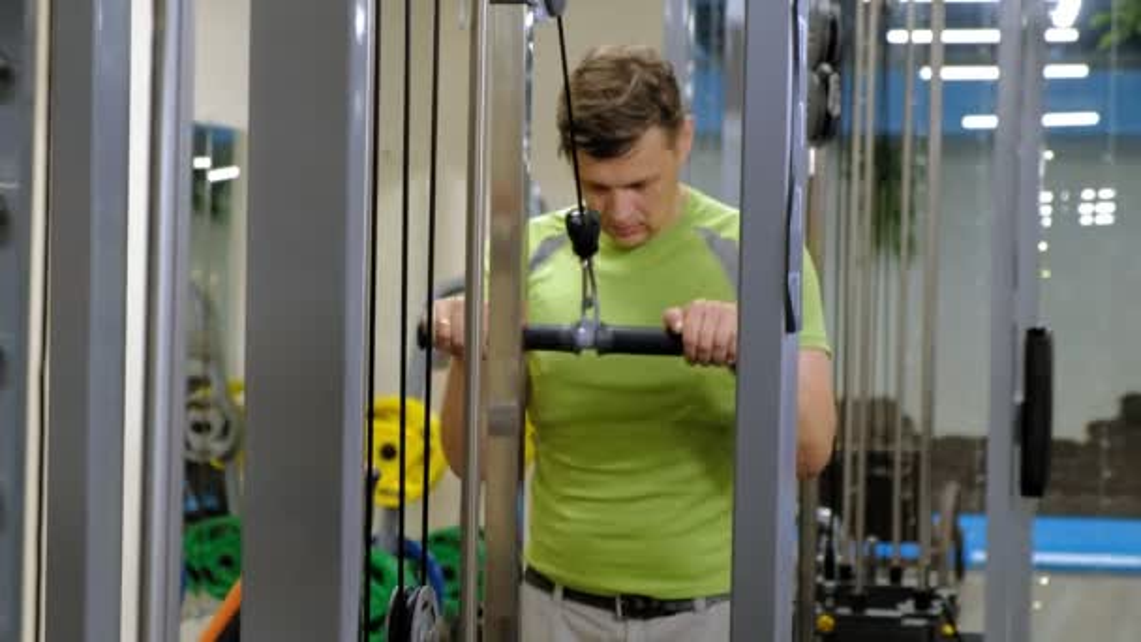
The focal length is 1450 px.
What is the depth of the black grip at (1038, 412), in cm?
289.6
